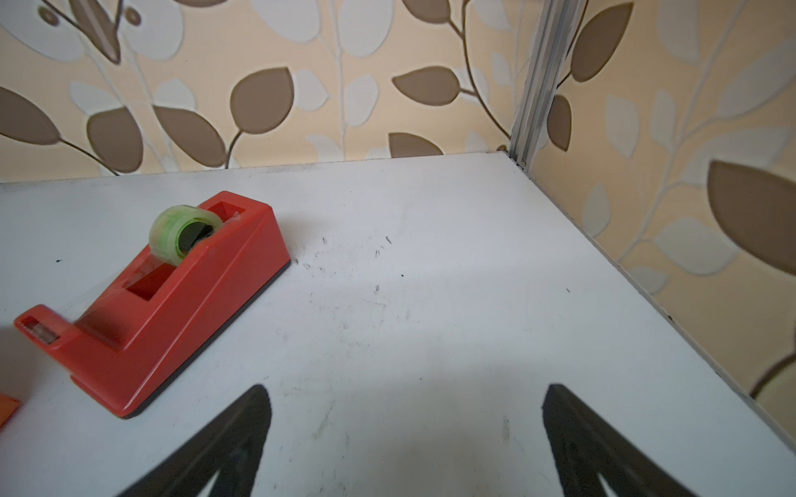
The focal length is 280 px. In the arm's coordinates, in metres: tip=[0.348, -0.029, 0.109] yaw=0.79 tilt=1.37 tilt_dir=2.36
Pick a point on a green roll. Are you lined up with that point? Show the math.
Green roll: pixel (183, 225)
Spot straight below the gripper: (400, 487)
Error right in the image ≈ -0.156 m
Error up in the image ≈ 0.121 m
Image right, in the arm's axes = (cos(yaw), sin(yaw)) = (cos(0.79), sin(0.79)) = (0.704, 0.710)
Image up, in the arm's axes = (-sin(yaw), cos(yaw)) = (-0.710, 0.704)
Move = error right × image right + error up × image up = -0.156 × (0.704, 0.710) + 0.121 × (-0.710, 0.704) = (-0.196, -0.026) m
Goal = tip + move = (0.348, -0.029) + (-0.196, -0.026) = (0.152, -0.055) m
Distance to move = √((-0.196)² + (-0.026)²) = 0.198 m
Lined up (within 0.02 m)? 0.198 ≥ 0.02, so no
